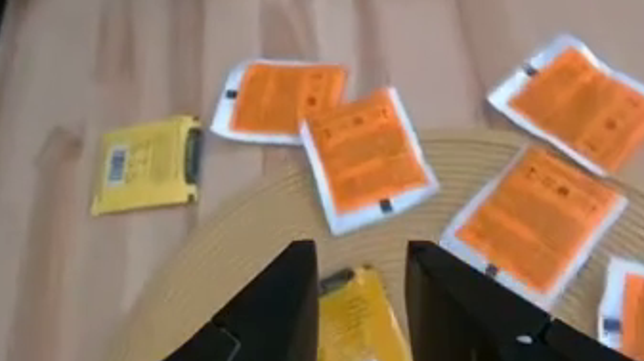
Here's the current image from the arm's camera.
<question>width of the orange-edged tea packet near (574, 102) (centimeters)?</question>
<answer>8.0</answer>
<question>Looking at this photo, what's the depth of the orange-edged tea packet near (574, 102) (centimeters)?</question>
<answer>36.0</answer>
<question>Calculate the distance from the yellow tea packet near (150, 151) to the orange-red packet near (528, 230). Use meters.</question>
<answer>0.248</answer>
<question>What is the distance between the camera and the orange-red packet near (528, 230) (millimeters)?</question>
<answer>328</answer>
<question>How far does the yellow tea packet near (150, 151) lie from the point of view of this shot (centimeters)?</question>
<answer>42.2</answer>
